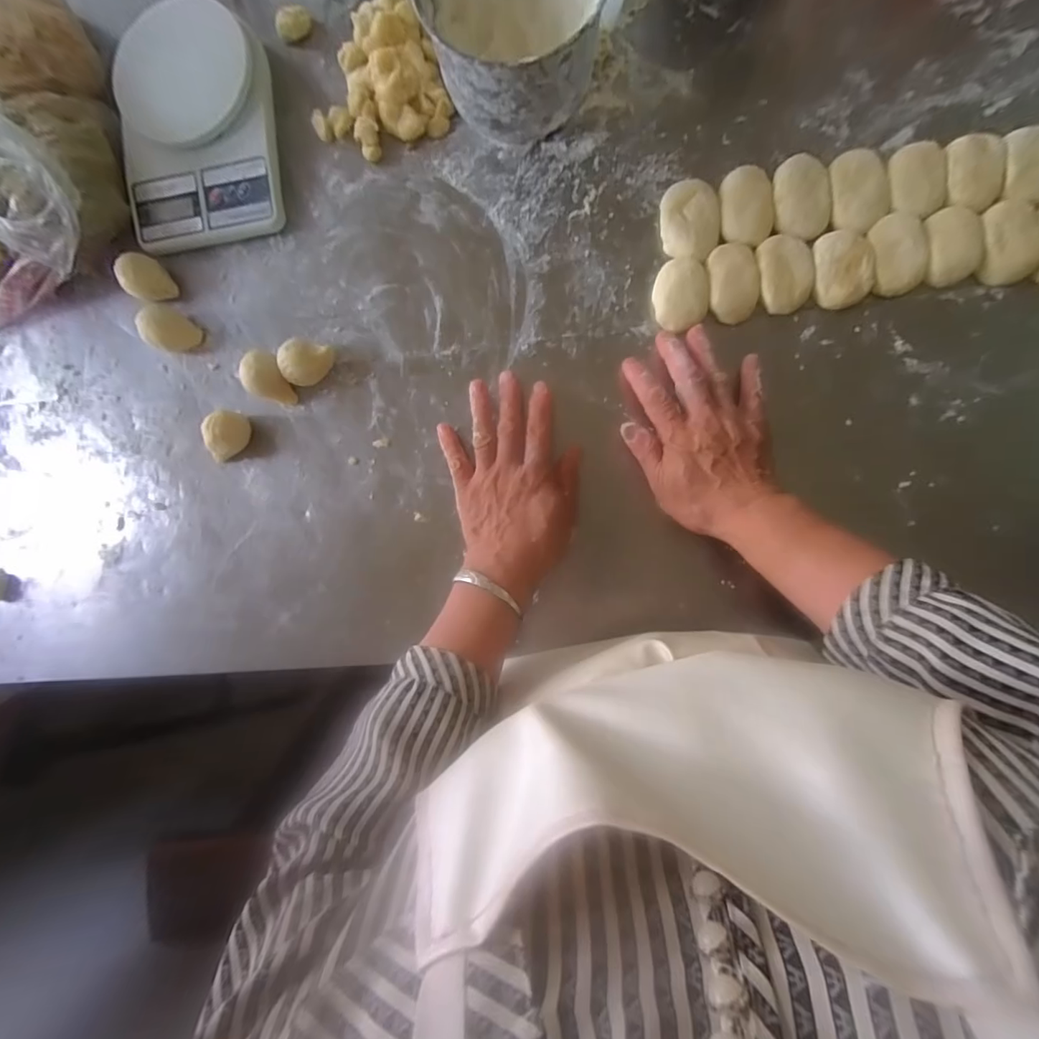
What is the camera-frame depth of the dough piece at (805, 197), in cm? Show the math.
Edge pixels: (805, 153), (805, 241)
True size across the view ≈ 7.5 cm
Size in pixels = 241 - 153 = 88 px
Focal length ≈ 490 px
Distance = focal length * true size / size in pixels = 490 * 7.5 / 88 = 41.8 cm
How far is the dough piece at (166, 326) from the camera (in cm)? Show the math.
Edge pixels: (137, 313), (202, 346)
True size across the view ≈ 7.1 cm
Size in pixels = sqrt((202 - 137)^2 + (346 - 313)^2) = 73 px
Distance = focal length * true size / size in pixels = 490 * 7.1 / 73 = 47.7 cm
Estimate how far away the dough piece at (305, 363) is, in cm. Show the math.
Edge pixels: (275, 359), (335, 359)
True size across the view ≈ 5.6 cm
Size in pixels = 335 - 275 = 60 px
Distance = focal length * true size / size in pixels = 490 * 5.6 / 60 = 45.7 cm
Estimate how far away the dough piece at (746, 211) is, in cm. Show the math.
Edge pixels: (746, 165), (752, 247)
True size across the view ≈ 7.2 cm
Size in pixels = sqrt((752 - 746)^2 + (247 - 165)^2) = 82 px
Distance = focal length * true size / size in pixels = 490 * 7.2 / 82 = 43.0 cm
